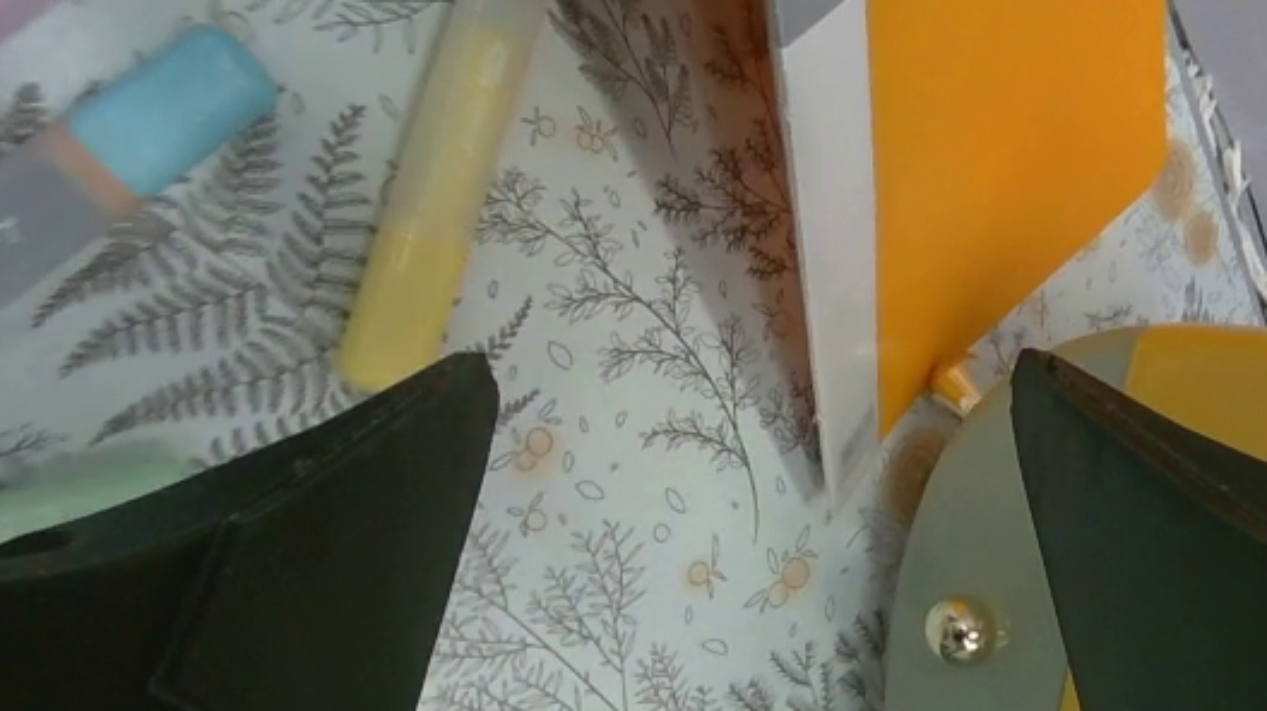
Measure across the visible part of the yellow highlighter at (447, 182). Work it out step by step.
Real size ~ 2.3 cm
Opposite edges: (397, 167), (484, 194)
Size in pixels = sqrt((484 - 397)**2 + (194 - 167)**2) = 91 px
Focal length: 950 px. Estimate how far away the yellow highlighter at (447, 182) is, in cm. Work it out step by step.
Depth = focal length * real size / size in pixels = 950 * 2.3 / 91 = 24.0 cm
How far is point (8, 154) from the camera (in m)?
0.200
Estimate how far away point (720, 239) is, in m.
0.315
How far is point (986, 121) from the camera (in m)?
0.316
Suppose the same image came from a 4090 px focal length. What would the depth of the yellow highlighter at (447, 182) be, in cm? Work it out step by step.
Depth = focal length * real size / size in pixels = 4090 * 2.3 / 91 = 103.4 cm
